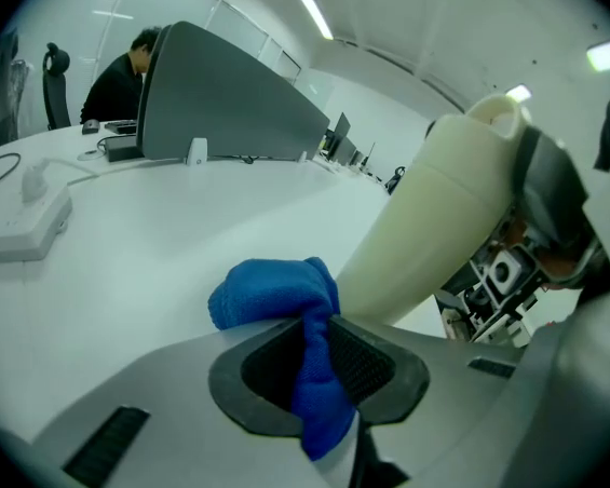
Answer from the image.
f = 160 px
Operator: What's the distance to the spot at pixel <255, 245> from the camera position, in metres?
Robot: Roughly 0.201 metres.
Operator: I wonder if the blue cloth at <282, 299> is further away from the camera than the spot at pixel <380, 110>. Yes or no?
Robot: No.
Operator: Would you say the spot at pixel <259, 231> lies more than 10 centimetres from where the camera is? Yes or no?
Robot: Yes.
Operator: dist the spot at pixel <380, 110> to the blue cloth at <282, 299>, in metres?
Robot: I get 4.281 metres.
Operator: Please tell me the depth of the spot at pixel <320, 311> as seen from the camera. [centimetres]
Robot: 10.1 centimetres.
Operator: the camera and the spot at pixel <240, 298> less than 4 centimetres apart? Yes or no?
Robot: No.
